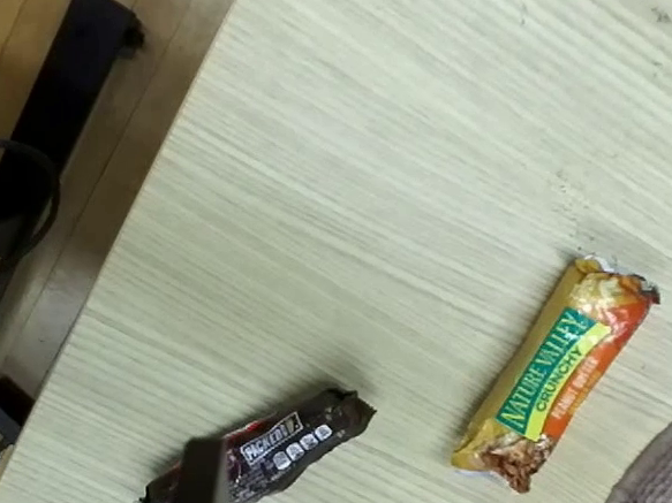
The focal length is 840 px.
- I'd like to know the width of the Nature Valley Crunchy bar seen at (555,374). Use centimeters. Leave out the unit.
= 4.1
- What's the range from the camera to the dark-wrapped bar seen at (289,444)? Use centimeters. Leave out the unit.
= 41.5
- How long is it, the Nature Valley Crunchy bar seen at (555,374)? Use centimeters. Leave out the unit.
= 12.0
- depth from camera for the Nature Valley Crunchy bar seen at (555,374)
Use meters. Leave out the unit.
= 0.409
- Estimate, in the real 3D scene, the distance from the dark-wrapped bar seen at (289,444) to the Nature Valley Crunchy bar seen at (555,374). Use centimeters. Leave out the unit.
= 13.4
